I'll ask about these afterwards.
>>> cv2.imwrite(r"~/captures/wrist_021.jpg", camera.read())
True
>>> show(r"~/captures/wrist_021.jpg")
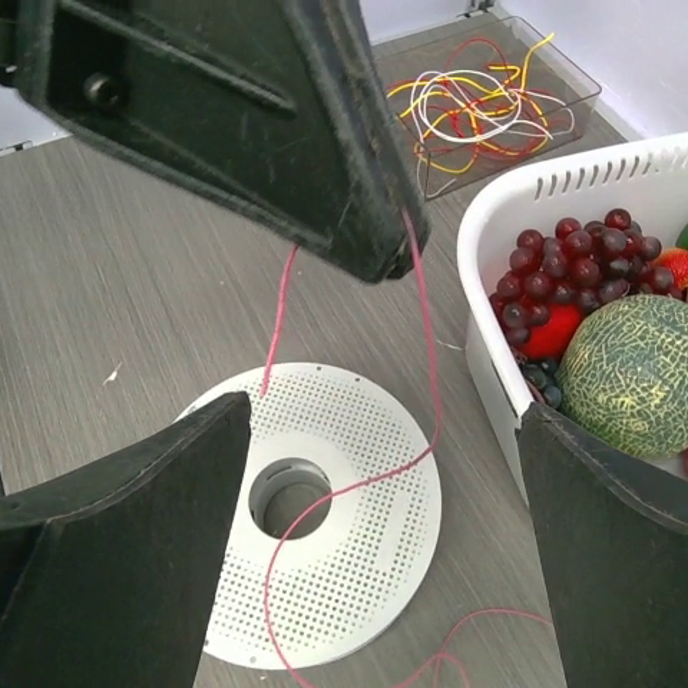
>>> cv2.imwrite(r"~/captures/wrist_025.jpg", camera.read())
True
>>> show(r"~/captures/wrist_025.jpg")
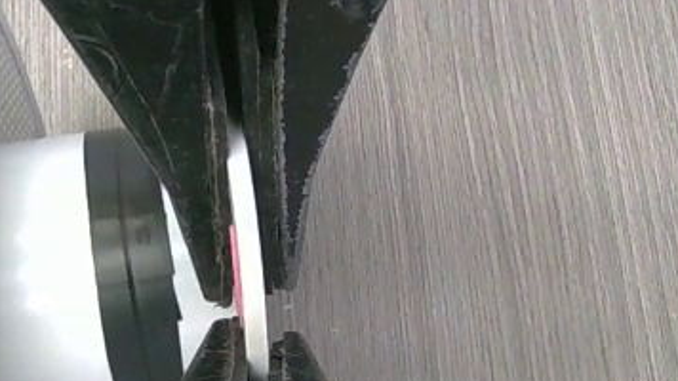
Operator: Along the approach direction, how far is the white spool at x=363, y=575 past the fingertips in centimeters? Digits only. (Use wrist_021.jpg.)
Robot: 3.0
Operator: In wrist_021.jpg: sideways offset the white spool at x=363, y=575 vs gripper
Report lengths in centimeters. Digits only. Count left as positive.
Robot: 1.5
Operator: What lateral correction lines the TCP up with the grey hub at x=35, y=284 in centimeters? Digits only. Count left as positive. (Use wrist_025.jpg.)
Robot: 5.3
